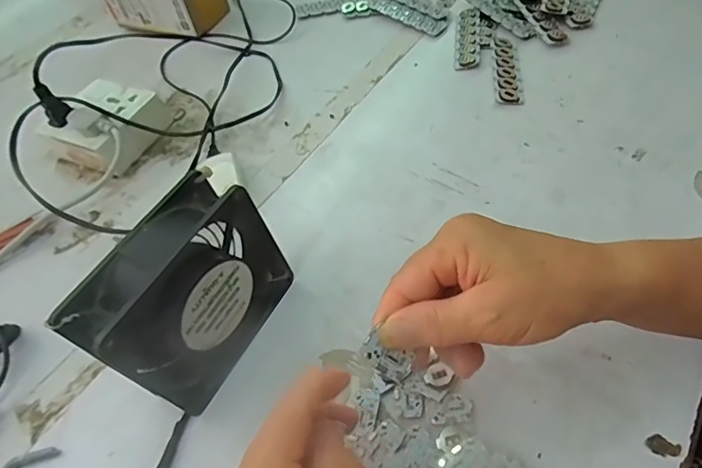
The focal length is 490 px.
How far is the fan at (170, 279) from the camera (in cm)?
32.7
